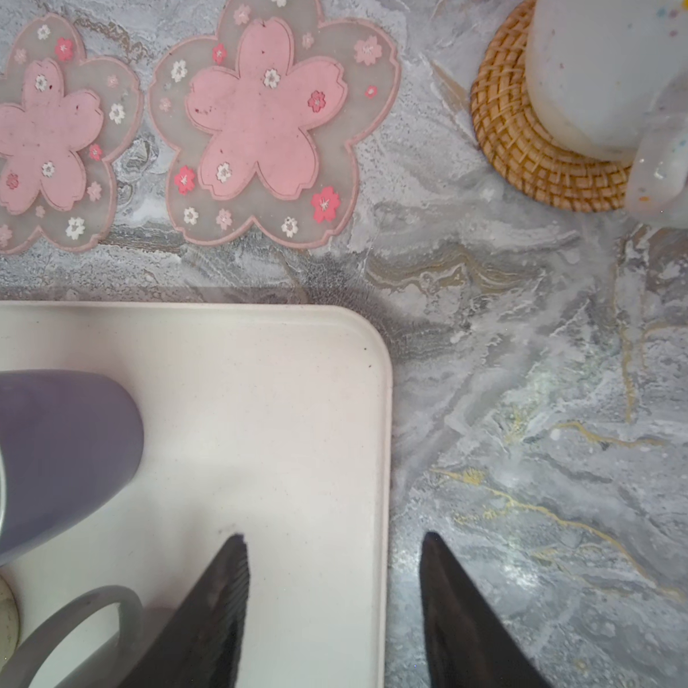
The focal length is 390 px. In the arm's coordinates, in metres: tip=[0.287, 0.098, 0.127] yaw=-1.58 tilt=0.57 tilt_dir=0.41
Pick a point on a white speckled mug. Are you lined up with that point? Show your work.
White speckled mug: at (655, 89)
Spot straight below the gripper: (379, 450)
Gap right in the image ≈ 0.092 m
Gap up in the image ≈ 0.121 m
Image right, in the arm's axes = (cos(yaw), sin(yaw)) = (cos(-1.58), sin(-1.58)) = (-0.009, -1.000)
Image up, in the arm's axes = (-sin(yaw), cos(yaw)) = (1.000, -0.009)
Move = gap right · image right + gap up · image up = 0.092 · (-0.009, -1.000) + 0.121 · (1.000, -0.009) = (0.120, -0.093) m
Target = tip + move = (0.287, 0.098) + (0.120, -0.093) = (0.407, 0.005) m
Distance to move = √(0.120² + (-0.093)²) = 0.152 m
Lined up (within 0.02 m)? 0.152 ≥ 0.02, so no
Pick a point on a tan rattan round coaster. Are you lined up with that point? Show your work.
Tan rattan round coaster: at (566, 180)
Spot straight below the gripper: (379, 450)
Gap right in the image ≈ 0.089 m
Gap up in the image ≈ 0.123 m
Image right, in the arm's axes = (cos(yaw), sin(yaw)) = (cos(-1.58), sin(-1.58)) = (-0.009, -1.000)
Image up, in the arm's axes = (-sin(yaw), cos(yaw)) = (1.000, -0.009)
Move = gap right · image right + gap up · image up = 0.089 · (-0.009, -1.000) + 0.123 · (1.000, -0.009) = (0.122, -0.090) m
Target = tip + move = (0.287, 0.098) + (0.122, -0.090) = (0.409, 0.008) m
Distance to move = √(0.122² + (-0.090)²) = 0.152 m
Lined up (within 0.02 m)? 0.152 ≥ 0.02, so no
